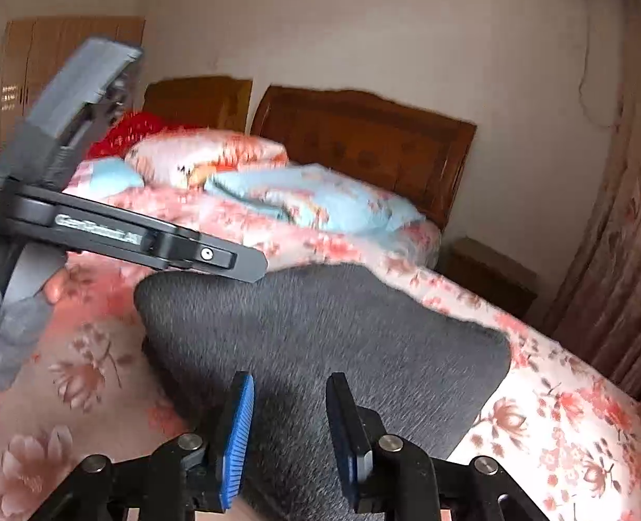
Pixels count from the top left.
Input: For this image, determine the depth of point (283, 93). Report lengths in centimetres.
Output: Roughly 203.4 centimetres.
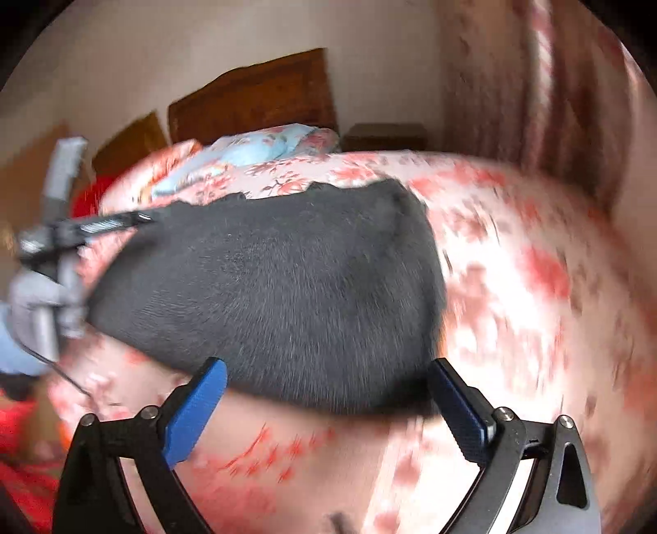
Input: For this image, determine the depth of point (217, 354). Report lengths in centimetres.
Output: Roughly 16.9 centimetres.
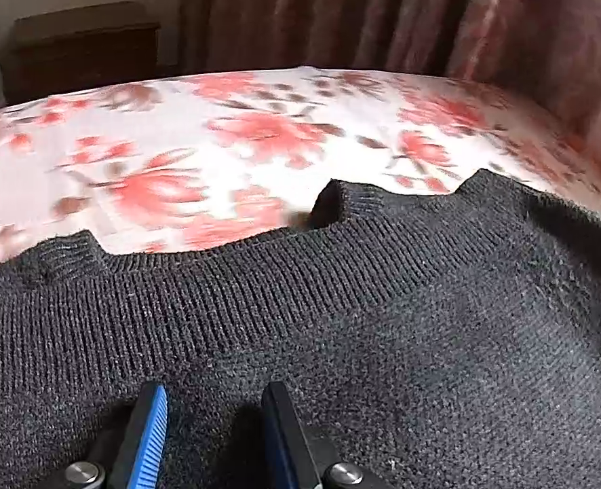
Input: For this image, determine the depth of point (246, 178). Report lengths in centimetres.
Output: Roughly 23.0 centimetres.
